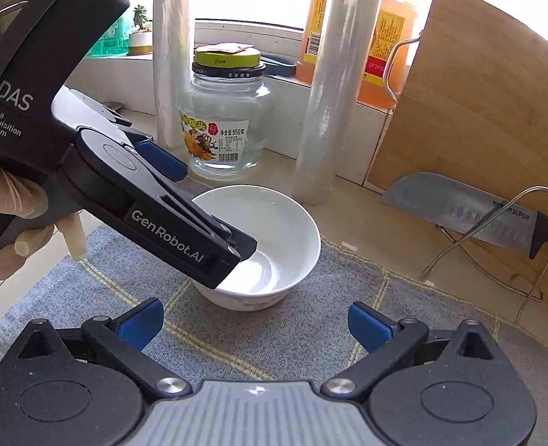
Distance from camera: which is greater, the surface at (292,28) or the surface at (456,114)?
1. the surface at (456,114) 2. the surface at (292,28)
2.

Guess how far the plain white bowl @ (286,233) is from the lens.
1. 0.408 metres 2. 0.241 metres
2.

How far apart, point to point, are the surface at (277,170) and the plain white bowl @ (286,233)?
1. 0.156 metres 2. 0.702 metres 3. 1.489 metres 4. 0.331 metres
1.

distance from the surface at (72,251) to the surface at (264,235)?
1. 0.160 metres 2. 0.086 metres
1.

